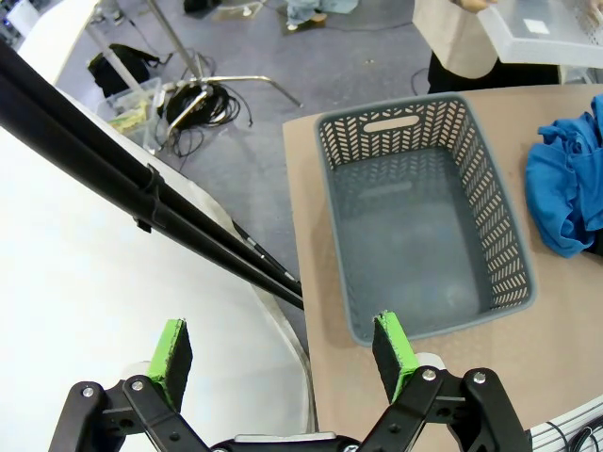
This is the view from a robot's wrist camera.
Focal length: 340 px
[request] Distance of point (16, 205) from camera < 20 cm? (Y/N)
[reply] N
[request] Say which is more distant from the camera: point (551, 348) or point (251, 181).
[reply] point (251, 181)
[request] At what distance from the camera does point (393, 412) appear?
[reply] 7.9 cm
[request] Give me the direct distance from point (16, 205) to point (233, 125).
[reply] 147.2 cm
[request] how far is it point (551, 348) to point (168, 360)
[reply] 53.1 cm
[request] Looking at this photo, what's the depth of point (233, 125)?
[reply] 178.7 cm
